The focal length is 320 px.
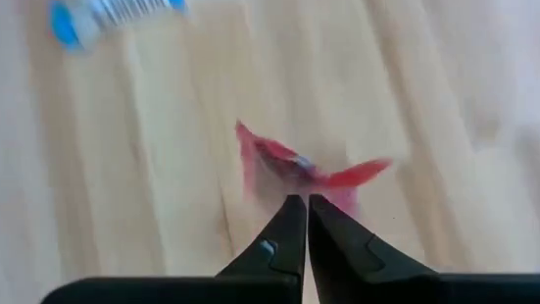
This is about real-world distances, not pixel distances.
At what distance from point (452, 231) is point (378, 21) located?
0.489 feet

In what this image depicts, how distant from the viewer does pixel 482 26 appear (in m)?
0.213

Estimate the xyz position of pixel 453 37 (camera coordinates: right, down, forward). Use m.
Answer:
(0.126, -0.078, 0.213)

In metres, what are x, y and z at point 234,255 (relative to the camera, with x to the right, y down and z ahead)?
(-0.022, 0.066, 0.204)

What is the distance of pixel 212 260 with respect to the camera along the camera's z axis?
20.5 cm

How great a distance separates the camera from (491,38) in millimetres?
211

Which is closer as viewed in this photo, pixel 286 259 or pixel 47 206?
pixel 286 259

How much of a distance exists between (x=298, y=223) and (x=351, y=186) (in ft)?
0.436

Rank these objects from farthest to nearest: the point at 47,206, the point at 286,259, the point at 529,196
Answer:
the point at 47,206 → the point at 529,196 → the point at 286,259

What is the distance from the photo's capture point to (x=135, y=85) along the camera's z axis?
223 millimetres

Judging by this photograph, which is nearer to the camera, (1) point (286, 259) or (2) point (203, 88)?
(1) point (286, 259)

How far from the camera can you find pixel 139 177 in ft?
0.705

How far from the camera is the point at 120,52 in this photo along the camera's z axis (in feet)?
0.746

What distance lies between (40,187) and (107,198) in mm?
47

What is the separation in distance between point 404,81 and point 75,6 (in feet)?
0.754

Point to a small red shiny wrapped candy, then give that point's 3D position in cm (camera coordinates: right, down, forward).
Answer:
(293, 162), at (1.6, 0.7, 20.9)

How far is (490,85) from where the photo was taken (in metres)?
0.207

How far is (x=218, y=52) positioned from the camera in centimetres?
22.3
